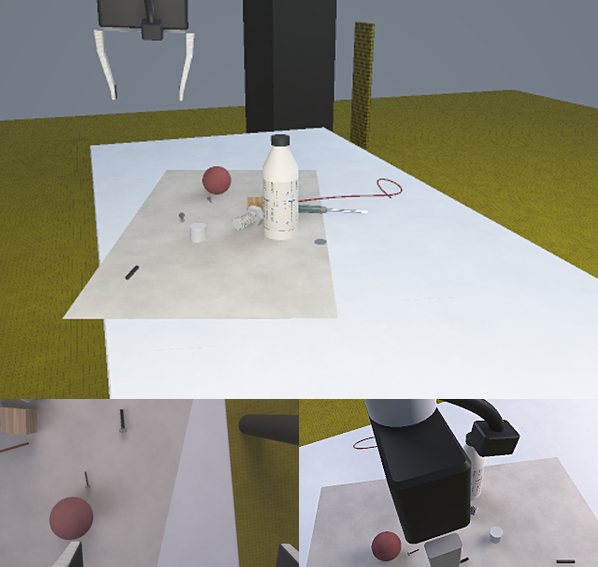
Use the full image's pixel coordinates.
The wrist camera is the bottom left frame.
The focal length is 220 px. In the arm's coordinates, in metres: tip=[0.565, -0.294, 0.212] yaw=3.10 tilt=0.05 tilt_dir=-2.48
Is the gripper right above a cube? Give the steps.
Cube: at (18, 420)
Going straight down, the gripper lands at: (155, 468)
Offset right in the image ≈ -0.171 m
Offset up in the image ≈ 0.068 m
Image right, in the arm's axes = (cos(yaw), sin(yaw)) = (cos(3.10), sin(3.10)) = (-0.999, 0.042)
Image up, in the arm's axes = (-sin(yaw), cos(yaw)) = (-0.042, -0.999)
Move = offset right · image right + offset up · image up = -0.171 · (-0.999, 0.042) + 0.068 · (-0.042, -0.999) = (0.168, -0.075) m
New position = tip + move = (0.565, -0.294) + (0.168, -0.075) = (0.733, -0.369) m
Distance to move = √(0.168² + (-0.075)²) = 0.184 m
Lined up (within 0.02 m)? 0.184 ≥ 0.02, so no
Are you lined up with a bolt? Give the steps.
Bolt: at (122, 422)
Going straight down, the gripper lands at: (155, 468)
Offset right in the image ≈ -0.046 m
Offset up in the image ≈ 0.065 m
Image right, in the arm's axes = (cos(yaw), sin(yaw)) = (cos(3.10), sin(3.10)) = (-0.999, 0.042)
Image up, in the arm's axes = (-sin(yaw), cos(yaw)) = (-0.042, -0.999)
Move = offset right · image right + offset up · image up = -0.046 · (-0.999, 0.042) + 0.065 · (-0.042, -0.999) = (0.043, -0.067) m
New position = tip + move = (0.565, -0.294) + (0.043, -0.067) = (0.608, -0.361) m
Distance to move = √(0.043² + (-0.067)²) = 0.080 m
Lined up (within 0.02 m)? 0.080 ≥ 0.02, so no
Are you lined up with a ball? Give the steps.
Ball: at (71, 518)
Going straight down, the gripper lands at: (155, 468)
Offset right in the image ≈ -0.107 m
Offset up in the image ≈ -0.050 m
Image right, in the arm's axes = (cos(yaw), sin(yaw)) = (cos(3.10), sin(3.10)) = (-0.999, 0.042)
Image up, in the arm's axes = (-sin(yaw), cos(yaw)) = (-0.042, -0.999)
Move = offset right · image right + offset up · image up = -0.107 · (-0.999, 0.042) + (-0.050) · (-0.042, -0.999) = (0.109, 0.045) m
New position = tip + move = (0.565, -0.294) + (0.109, 0.045) = (0.674, -0.249) m
Distance to move = √(0.109² + 0.045²) = 0.118 m
Lined up (within 0.02 m)? 0.118 ≥ 0.02, so no
